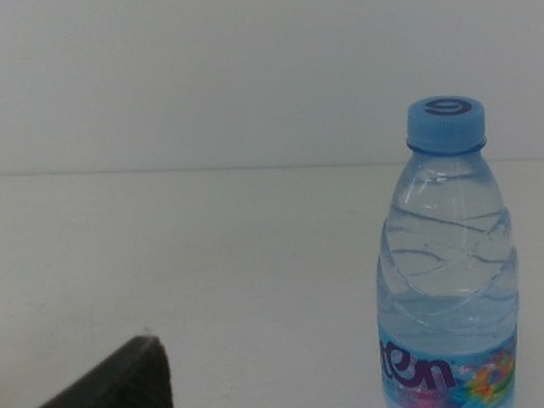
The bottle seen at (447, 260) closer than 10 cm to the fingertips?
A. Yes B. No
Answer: B. No
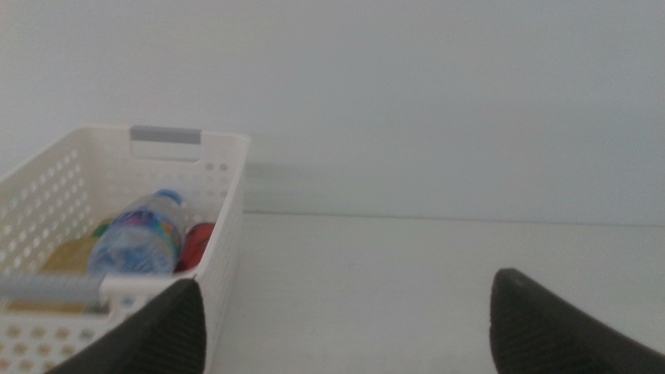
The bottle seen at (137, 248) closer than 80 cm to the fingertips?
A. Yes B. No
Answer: A. Yes
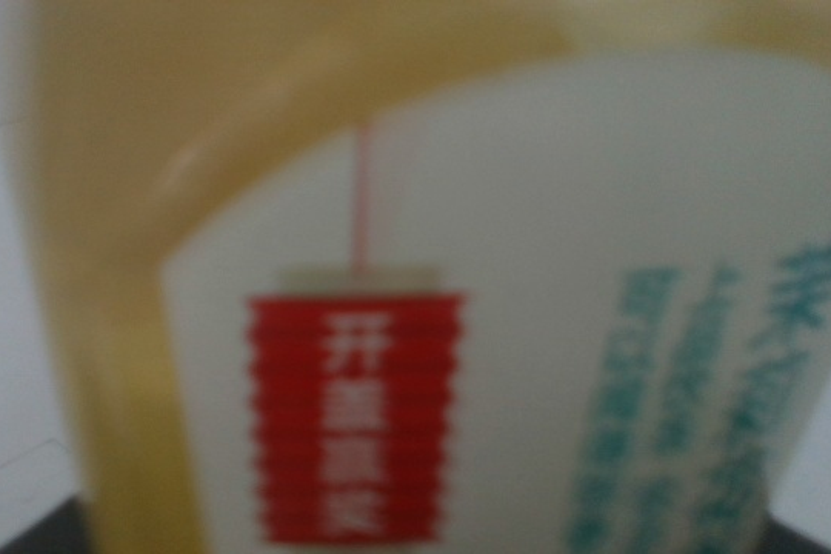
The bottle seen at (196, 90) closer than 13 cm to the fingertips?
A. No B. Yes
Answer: A. No
